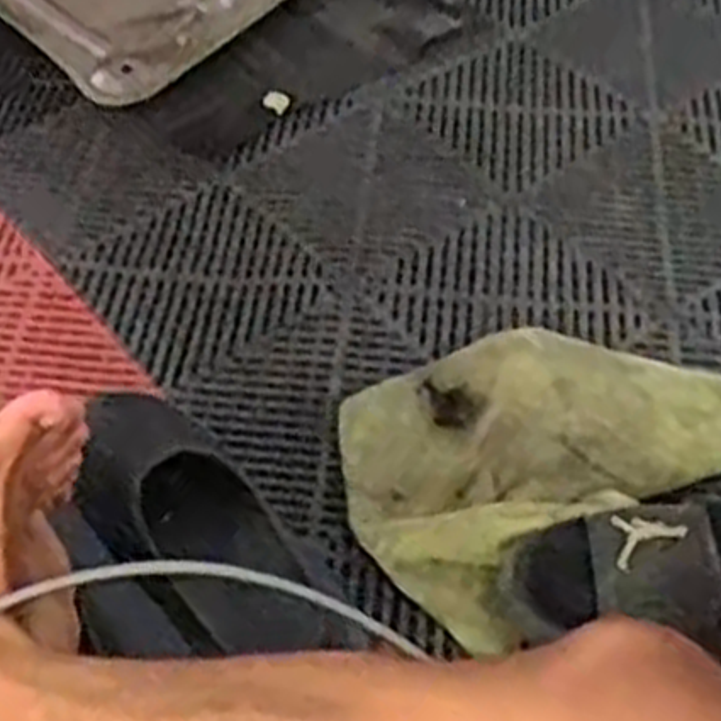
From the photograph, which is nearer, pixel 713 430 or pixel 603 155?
pixel 713 430

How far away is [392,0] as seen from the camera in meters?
1.483

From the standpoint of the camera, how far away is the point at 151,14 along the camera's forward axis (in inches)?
56.20

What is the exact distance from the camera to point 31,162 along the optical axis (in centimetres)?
131.5

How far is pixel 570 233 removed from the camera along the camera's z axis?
1233 millimetres

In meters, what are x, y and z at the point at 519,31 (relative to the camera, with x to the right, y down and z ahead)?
(0.187, -0.385, 1.536)

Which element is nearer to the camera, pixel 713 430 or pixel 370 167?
pixel 713 430

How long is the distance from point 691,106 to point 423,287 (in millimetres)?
382

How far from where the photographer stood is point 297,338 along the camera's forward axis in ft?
3.832

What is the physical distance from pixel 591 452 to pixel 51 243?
1.810 ft

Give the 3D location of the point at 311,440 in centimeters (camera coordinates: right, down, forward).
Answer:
(-4.0, 6.4, 107.1)

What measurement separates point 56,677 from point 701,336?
676 millimetres

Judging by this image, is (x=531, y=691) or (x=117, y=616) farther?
(x=117, y=616)

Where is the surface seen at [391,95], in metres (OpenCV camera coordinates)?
(0.032, -0.276, 1.366)

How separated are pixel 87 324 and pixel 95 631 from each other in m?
0.344

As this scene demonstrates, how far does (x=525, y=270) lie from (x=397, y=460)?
0.834 ft

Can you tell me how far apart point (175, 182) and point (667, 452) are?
54.7 centimetres

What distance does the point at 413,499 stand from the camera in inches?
40.39

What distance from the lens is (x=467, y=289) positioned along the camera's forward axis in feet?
3.922

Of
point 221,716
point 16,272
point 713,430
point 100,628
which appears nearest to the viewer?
point 221,716

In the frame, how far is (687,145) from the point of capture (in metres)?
1.335

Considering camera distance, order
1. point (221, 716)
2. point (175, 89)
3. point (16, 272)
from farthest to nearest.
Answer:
point (175, 89) → point (16, 272) → point (221, 716)

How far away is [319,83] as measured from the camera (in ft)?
4.571
